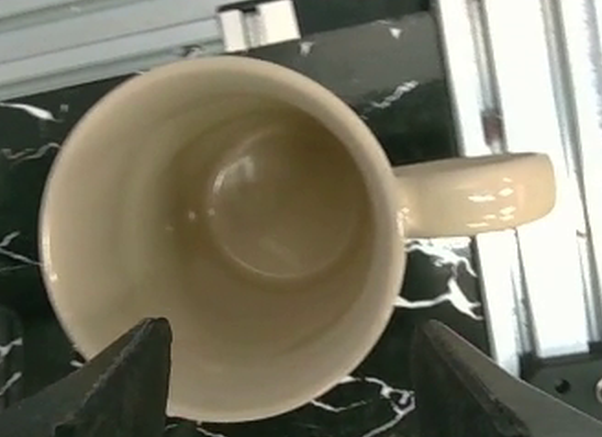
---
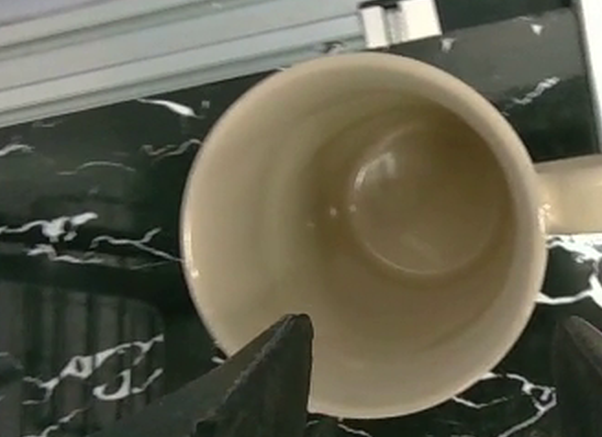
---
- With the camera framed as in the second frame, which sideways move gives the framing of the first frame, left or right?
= right
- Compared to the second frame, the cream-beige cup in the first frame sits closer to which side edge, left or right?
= left
